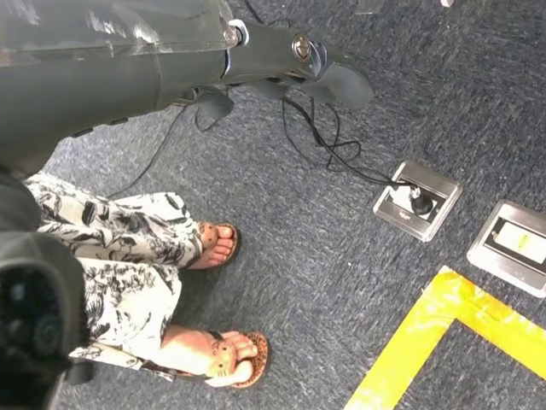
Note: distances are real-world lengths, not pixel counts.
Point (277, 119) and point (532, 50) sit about 542 millimeters from each other.
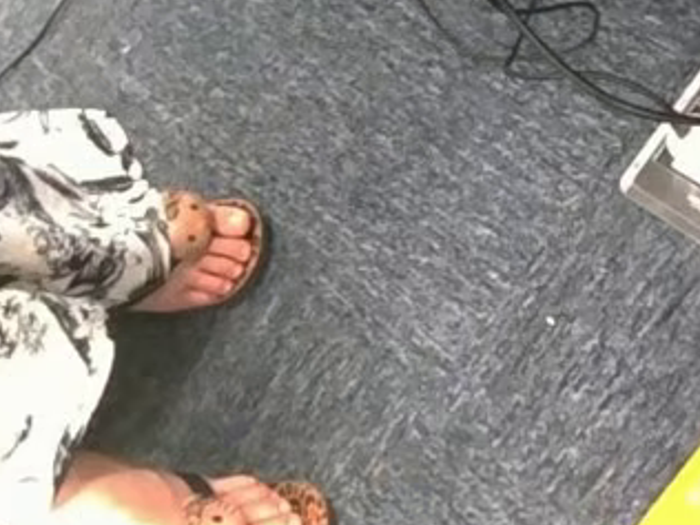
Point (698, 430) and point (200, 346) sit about 424 millimeters from each other.
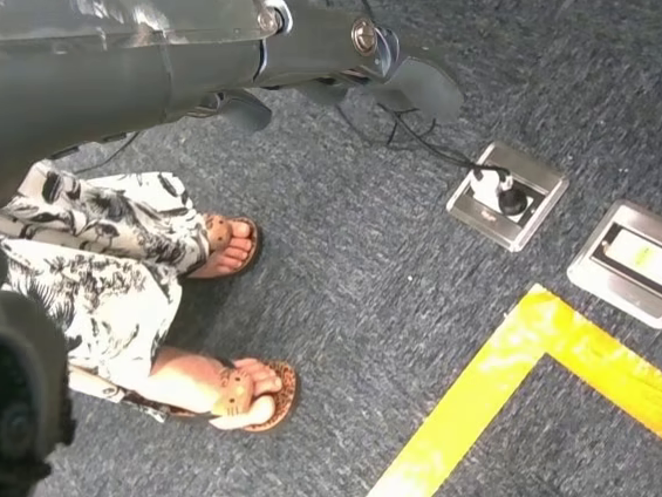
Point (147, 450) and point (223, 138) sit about 564 millimeters from each other.
